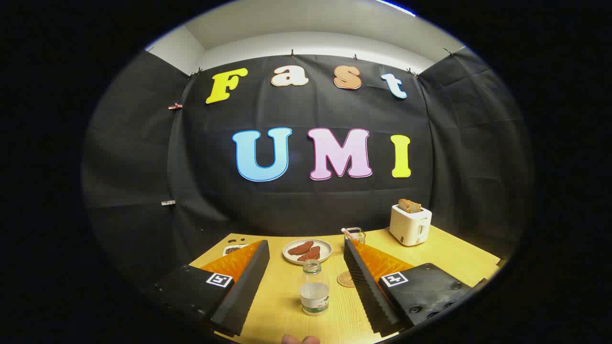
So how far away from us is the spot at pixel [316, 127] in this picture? 78.7 cm
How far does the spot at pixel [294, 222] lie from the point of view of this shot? 78.6 cm
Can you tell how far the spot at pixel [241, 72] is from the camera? 73.5 cm
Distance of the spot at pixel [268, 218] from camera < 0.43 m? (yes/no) no
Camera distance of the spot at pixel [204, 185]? 73.7 cm
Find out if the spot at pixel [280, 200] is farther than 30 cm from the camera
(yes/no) yes
